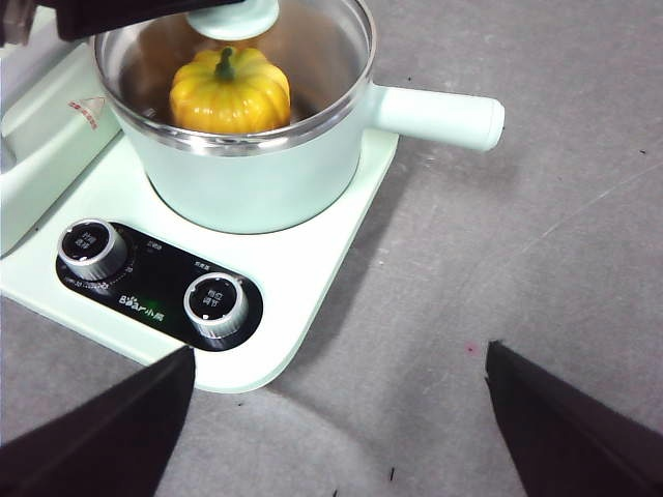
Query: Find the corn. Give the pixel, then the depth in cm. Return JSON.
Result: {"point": null, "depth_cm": null}
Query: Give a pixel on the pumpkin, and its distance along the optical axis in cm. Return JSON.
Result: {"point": [229, 91], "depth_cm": 30.2}
